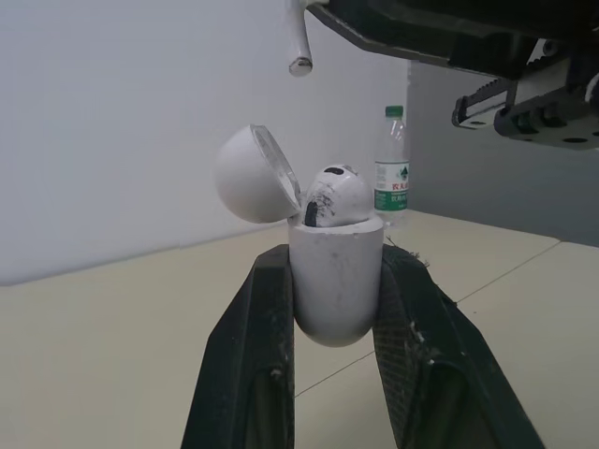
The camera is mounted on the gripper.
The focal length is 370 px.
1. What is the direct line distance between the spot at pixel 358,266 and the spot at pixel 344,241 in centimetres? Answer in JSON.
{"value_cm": 0.6}
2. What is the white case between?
The black gripper fingers
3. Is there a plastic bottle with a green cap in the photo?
Yes, there is.
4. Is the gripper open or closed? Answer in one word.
Closed
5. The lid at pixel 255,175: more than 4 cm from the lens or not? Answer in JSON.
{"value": true}
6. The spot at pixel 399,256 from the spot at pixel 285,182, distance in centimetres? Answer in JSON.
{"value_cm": 2.9}
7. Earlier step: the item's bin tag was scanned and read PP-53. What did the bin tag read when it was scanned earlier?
The bin tag read PP-53.
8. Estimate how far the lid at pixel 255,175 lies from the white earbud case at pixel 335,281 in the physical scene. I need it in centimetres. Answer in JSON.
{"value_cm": 2.7}
